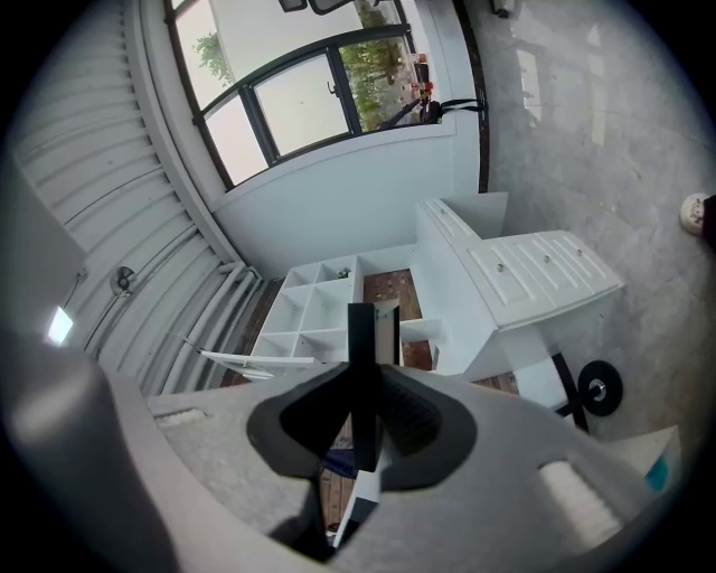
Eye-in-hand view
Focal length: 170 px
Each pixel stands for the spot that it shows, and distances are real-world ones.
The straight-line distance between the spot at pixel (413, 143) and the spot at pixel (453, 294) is 123.8 centimeters.
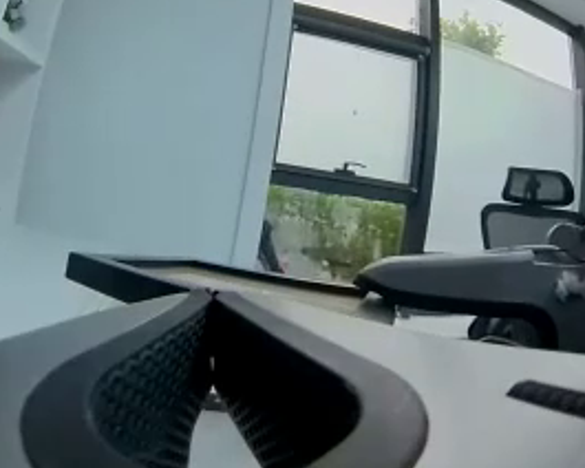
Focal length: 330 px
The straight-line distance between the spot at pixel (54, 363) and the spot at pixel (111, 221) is 134.6 centimeters.
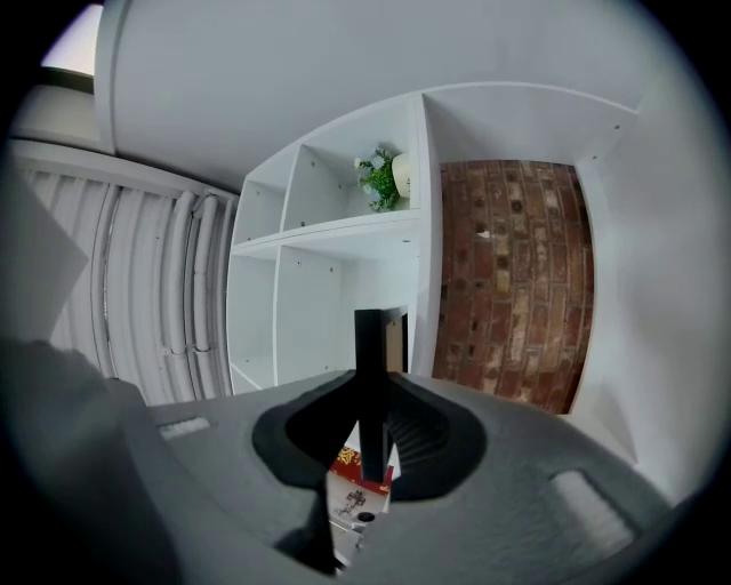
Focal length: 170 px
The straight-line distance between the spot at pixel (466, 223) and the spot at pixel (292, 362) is 64.8 centimeters.
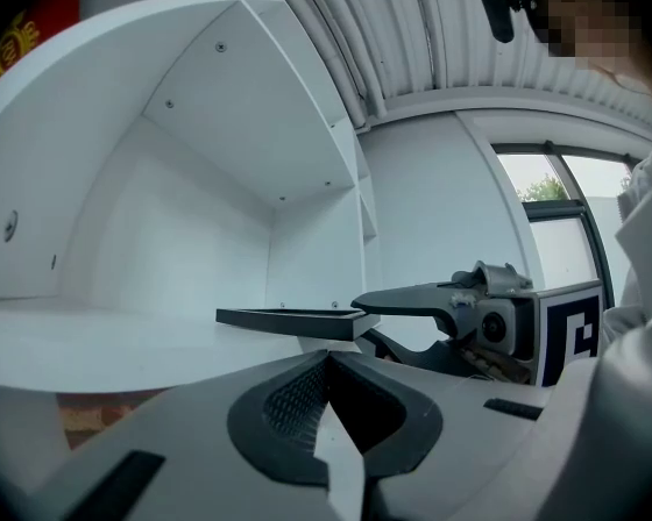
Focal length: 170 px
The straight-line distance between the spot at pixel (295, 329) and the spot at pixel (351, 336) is 4.3 centimeters.
